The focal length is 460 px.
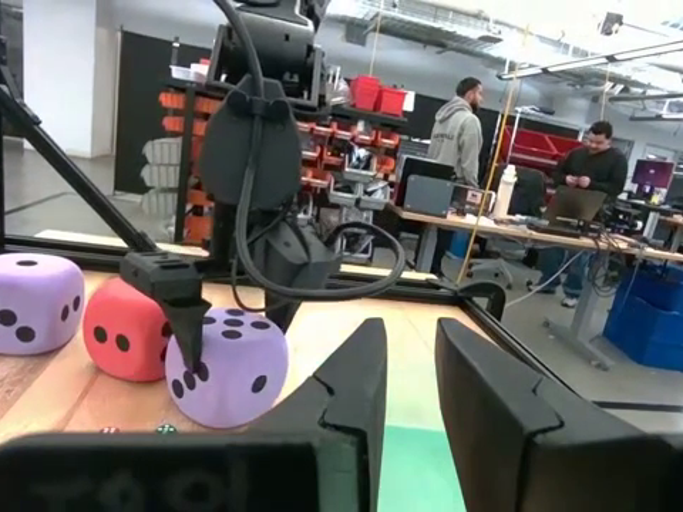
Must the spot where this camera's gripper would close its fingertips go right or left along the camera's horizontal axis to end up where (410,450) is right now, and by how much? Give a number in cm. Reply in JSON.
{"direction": "right", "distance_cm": 4.6}

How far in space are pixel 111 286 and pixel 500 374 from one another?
1.460ft

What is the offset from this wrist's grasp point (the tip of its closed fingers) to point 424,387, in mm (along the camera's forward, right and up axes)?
(415, 79, -130)

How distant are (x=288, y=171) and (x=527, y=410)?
305 mm

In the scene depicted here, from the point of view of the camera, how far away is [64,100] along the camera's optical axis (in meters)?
4.883

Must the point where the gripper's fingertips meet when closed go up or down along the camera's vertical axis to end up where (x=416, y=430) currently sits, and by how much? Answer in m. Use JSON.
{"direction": "down", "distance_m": 0.148}

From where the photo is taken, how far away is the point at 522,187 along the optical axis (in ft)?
9.844

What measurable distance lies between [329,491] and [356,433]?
0.019 metres

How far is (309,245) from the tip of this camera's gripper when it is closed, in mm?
269

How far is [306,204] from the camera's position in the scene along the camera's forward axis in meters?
2.409

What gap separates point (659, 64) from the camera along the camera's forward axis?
4812 millimetres

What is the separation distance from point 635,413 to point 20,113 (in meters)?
2.713

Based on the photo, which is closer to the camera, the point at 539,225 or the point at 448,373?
the point at 448,373

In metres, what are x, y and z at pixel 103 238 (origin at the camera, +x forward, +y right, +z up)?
(0.794, -0.398, 0.030)

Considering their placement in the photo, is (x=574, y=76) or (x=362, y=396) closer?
(x=362, y=396)

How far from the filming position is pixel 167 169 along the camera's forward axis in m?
2.807

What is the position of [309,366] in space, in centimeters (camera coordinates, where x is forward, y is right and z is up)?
(52.7, -3.6, -12.5)

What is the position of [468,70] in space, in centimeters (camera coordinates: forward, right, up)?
(514.8, 143.2, 208.2)

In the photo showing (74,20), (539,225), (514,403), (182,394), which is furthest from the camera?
(74,20)

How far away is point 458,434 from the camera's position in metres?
0.085

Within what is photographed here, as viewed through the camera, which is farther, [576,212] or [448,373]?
[576,212]

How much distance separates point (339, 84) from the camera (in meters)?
2.338

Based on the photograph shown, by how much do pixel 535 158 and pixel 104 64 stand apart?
437.3 cm

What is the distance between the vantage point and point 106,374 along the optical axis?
45.0cm

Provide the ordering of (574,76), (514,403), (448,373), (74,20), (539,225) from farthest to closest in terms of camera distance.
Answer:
(574,76), (74,20), (539,225), (448,373), (514,403)

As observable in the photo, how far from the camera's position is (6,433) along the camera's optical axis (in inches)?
14.07

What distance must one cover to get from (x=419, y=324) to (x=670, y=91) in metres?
5.937
